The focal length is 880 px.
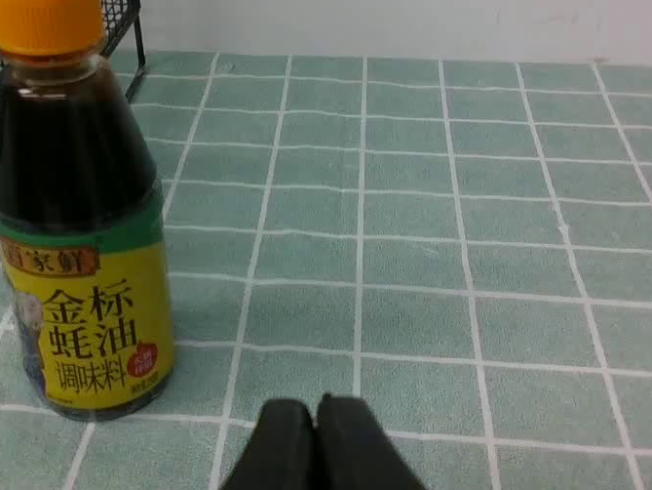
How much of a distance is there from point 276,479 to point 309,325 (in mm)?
278

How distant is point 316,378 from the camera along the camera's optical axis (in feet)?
1.133

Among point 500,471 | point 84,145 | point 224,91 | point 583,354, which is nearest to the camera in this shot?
point 84,145

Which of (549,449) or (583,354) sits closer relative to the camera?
(549,449)

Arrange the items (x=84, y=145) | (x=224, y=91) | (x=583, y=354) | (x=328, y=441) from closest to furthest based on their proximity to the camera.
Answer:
(x=328, y=441)
(x=84, y=145)
(x=583, y=354)
(x=224, y=91)

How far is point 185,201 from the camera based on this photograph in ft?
1.441

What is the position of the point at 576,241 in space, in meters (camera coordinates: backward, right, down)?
(-0.424, 0.118, -0.002)

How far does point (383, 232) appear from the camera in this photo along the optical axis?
0.423 meters

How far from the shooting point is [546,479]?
1.020 feet

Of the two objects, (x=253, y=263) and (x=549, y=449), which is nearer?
(x=549, y=449)

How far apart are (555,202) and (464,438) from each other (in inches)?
6.62

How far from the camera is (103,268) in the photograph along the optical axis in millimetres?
282

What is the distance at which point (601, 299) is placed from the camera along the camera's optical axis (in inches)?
15.32

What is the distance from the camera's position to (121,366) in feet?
1.017

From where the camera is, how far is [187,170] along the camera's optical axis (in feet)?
1.520

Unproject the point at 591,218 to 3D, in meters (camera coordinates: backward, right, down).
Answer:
(-0.439, 0.129, -0.013)

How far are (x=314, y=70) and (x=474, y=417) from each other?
294mm

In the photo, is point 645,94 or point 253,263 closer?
point 253,263

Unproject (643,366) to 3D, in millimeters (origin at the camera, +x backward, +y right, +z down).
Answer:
(-357, 125, 48)

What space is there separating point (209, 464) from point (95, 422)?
47mm

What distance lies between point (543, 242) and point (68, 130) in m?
0.243

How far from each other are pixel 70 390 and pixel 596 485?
0.186 metres

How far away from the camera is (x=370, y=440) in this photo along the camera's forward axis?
101mm
